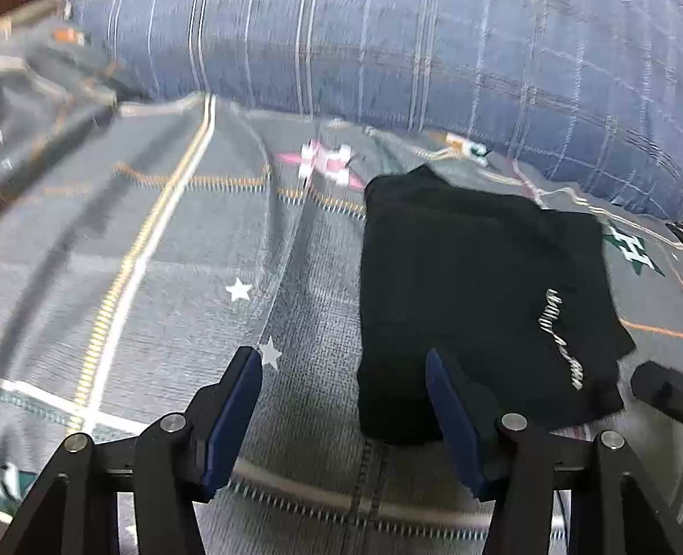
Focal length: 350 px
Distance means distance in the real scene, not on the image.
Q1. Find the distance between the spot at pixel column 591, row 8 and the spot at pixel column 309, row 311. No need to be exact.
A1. 561 millimeters

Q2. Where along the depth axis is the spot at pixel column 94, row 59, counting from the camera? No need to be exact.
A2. 360 millimeters

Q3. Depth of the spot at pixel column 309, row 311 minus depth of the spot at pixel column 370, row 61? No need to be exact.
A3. -179 millimeters

